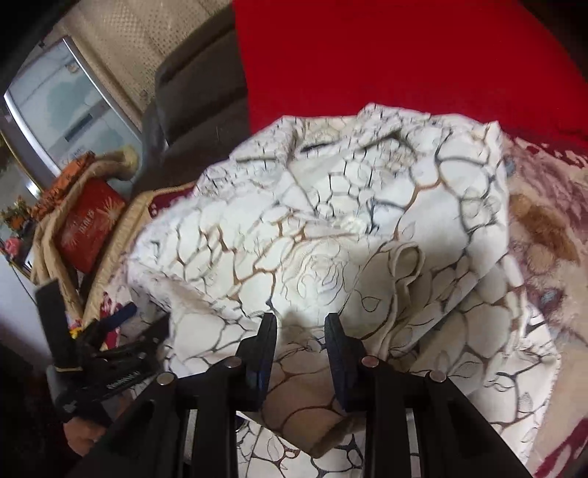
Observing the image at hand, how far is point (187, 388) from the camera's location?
6.3 cm

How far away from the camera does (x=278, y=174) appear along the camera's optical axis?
0.952 ft

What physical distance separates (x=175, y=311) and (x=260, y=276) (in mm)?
80

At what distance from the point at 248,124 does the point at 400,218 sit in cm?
43.1

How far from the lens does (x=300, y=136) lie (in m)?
0.365

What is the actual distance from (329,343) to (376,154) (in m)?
0.221

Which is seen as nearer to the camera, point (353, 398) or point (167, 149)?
point (353, 398)

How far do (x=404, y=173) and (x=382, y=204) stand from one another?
1.31 inches

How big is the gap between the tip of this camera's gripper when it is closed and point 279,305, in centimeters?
2.6

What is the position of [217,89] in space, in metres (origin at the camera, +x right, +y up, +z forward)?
(-0.217, 0.451, 0.461)

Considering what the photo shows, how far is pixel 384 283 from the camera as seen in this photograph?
0.125 meters

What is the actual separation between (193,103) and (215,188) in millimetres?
467

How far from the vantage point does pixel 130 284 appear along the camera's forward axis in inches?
9.30

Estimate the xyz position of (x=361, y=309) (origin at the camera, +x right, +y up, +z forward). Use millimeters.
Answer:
(38, -31, 127)

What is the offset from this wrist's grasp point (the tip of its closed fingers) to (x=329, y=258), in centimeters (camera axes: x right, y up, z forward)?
(2.0, 3.5, 1.9)

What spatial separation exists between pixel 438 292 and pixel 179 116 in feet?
2.742

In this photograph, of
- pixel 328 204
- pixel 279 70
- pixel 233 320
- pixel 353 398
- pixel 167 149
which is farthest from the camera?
pixel 167 149

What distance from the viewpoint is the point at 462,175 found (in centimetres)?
11.7

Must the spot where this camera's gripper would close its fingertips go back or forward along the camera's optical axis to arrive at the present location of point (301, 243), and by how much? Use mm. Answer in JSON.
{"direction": "forward", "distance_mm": 37}

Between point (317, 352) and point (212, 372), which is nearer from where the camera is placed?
point (212, 372)

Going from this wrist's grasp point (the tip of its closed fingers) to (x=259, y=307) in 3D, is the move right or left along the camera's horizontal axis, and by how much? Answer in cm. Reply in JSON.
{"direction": "left", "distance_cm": 2.7}

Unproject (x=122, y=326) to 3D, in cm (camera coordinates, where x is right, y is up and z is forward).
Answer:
(-21.0, -8.5, 20.1)

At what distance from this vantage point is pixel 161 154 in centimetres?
71.0

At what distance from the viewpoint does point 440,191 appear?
0.129 meters

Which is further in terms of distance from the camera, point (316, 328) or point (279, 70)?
point (279, 70)

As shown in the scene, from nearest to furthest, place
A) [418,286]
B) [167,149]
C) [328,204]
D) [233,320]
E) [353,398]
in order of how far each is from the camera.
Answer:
[353,398], [418,286], [233,320], [328,204], [167,149]

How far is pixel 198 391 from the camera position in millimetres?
63
